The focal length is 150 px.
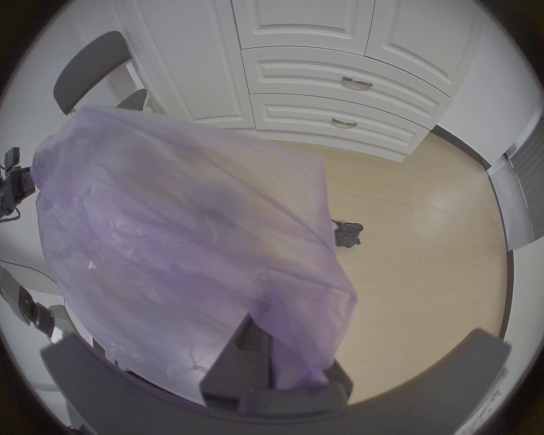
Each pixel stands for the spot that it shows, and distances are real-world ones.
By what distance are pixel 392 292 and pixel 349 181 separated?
0.496m

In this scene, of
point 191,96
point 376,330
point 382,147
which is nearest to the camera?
point 376,330

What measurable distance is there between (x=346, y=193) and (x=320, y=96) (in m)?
0.400

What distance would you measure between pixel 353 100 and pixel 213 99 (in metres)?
0.575

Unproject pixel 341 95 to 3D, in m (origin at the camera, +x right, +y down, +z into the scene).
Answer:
(0.256, -0.448, 0.410)

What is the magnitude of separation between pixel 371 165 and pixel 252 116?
0.618m

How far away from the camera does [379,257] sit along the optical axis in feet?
1.568

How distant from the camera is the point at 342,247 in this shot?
1.657 ft

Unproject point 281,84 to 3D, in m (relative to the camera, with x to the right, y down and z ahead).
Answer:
(0.035, -0.489, 0.423)

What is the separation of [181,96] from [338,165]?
0.808m

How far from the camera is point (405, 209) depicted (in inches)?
20.99

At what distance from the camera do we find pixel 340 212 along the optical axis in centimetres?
55.4

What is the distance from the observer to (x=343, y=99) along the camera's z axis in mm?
421

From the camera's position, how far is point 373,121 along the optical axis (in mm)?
463

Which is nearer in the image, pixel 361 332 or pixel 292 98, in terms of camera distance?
pixel 361 332

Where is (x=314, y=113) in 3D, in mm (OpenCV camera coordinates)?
(177, -430, 515)

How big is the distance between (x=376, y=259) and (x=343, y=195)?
289 millimetres

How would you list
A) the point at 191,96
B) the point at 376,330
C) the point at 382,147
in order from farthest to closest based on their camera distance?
the point at 382,147
the point at 191,96
the point at 376,330

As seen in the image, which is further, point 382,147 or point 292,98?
point 382,147

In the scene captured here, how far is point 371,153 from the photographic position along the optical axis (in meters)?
0.629

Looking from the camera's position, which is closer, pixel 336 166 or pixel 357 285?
pixel 357 285

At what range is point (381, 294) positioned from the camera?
1.417 feet

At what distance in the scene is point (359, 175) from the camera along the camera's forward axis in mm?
609
